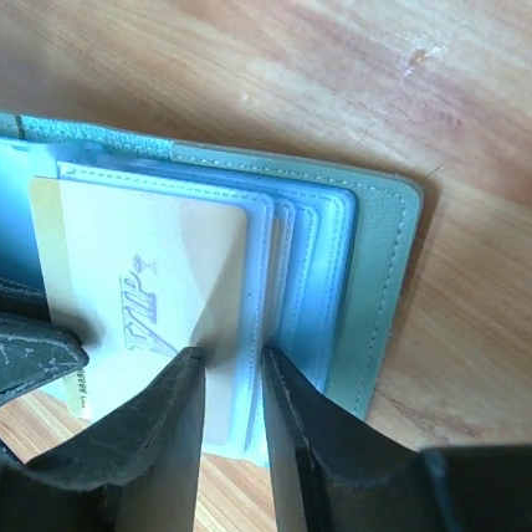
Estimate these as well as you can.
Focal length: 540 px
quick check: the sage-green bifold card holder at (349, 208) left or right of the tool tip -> Right
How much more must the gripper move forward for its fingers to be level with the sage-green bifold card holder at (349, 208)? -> 9 millimeters
